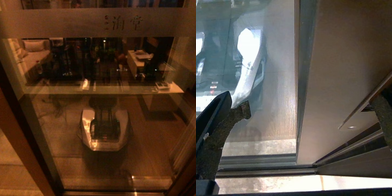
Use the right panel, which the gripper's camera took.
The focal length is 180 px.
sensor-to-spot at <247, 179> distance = 41.3 inches.
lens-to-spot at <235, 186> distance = 41.0 inches.
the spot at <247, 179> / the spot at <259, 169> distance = 3.6 inches.
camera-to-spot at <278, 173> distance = 41.6 inches.
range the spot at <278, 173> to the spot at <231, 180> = 11.5 inches.
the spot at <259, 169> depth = 42.0 inches.
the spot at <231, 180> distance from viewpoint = 41.4 inches.
